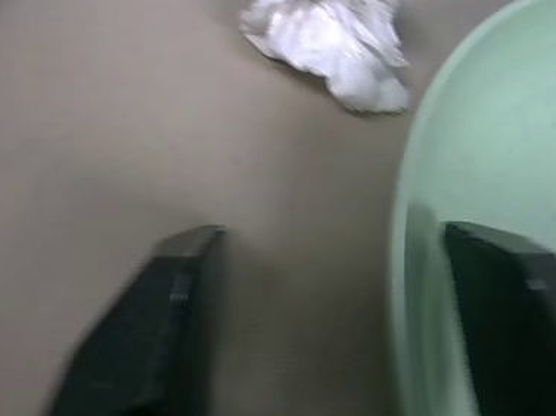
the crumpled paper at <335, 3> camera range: 11.8 cm
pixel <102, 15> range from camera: 12.9 cm
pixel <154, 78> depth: 12.4 cm
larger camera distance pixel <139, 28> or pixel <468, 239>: pixel <139, 28>
